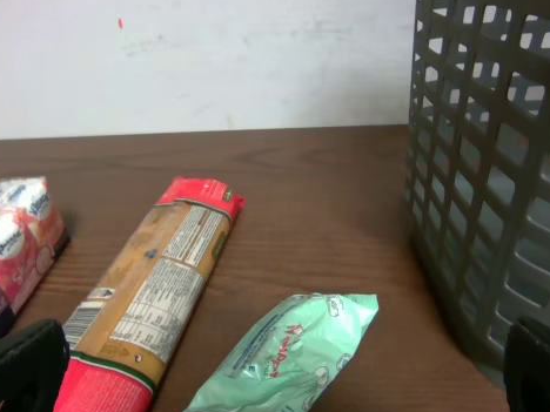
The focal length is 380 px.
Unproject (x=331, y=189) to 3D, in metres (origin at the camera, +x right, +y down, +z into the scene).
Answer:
(0.067, -0.020, 0.463)

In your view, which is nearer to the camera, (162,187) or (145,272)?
(145,272)

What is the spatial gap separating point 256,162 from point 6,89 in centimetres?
41.4

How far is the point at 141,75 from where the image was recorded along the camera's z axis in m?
0.56

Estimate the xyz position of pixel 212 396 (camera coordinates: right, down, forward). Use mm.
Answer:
(-37, 111, 218)

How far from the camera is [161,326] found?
26.5 centimetres

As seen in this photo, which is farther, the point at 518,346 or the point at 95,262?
the point at 95,262

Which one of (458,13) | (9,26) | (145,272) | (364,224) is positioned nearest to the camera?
(458,13)

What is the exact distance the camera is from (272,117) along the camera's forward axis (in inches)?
23.78

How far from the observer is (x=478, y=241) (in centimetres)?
25.0

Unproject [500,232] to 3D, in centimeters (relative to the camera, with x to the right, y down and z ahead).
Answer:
(12.5, 1.5, 22.0)

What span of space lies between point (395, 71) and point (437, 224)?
1.131 feet

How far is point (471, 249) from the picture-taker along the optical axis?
0.24 meters

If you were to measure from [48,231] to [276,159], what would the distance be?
0.975 ft

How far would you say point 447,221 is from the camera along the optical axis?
272 millimetres

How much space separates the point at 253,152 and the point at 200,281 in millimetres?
273

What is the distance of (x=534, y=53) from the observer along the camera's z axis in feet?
0.53

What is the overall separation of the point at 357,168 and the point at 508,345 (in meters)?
0.44

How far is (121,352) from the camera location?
0.795 feet

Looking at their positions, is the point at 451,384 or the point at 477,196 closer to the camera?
the point at 477,196

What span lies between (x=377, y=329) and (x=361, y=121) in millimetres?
392

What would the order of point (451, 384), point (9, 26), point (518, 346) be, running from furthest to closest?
point (9, 26), point (451, 384), point (518, 346)

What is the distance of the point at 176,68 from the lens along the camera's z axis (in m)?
0.56
